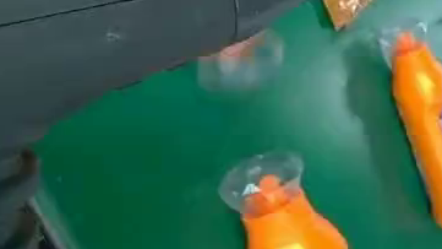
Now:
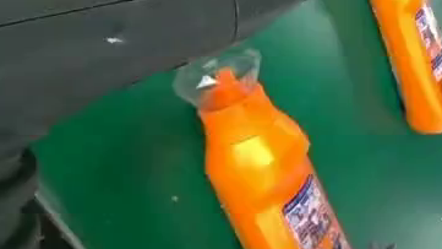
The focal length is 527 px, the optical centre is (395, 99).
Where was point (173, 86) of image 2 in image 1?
[219, 192]
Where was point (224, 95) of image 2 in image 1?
[268, 201]
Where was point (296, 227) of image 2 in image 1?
out of view
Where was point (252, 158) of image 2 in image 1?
out of view
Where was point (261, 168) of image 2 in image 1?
out of view
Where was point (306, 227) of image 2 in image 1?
out of view
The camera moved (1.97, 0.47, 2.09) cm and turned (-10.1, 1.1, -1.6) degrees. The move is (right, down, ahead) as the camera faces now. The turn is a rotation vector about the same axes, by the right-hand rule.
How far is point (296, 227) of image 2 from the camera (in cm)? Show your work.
Same point in image 1: out of view, so can't triangulate
Depth by eye ≈ 40.0 cm
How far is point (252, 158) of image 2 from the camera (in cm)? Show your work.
Same point in image 1: out of view, so can't triangulate
Depth by eye ≈ 37.1 cm
